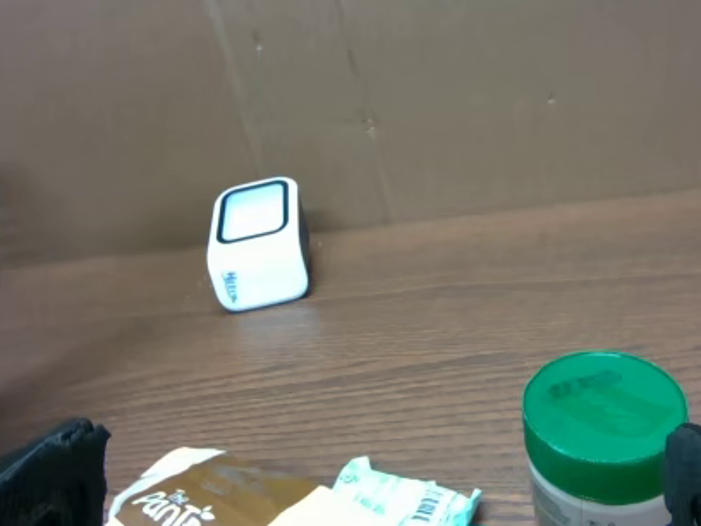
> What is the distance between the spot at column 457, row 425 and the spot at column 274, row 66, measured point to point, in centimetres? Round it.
I'd say 43 cm.
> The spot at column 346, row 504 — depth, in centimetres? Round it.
It's about 26 cm away.
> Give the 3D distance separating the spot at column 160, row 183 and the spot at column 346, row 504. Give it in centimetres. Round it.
I get 56 cm.
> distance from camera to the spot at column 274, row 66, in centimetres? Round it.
It's about 60 cm away.
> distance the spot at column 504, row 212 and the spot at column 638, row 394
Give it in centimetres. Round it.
Close to 40 cm.
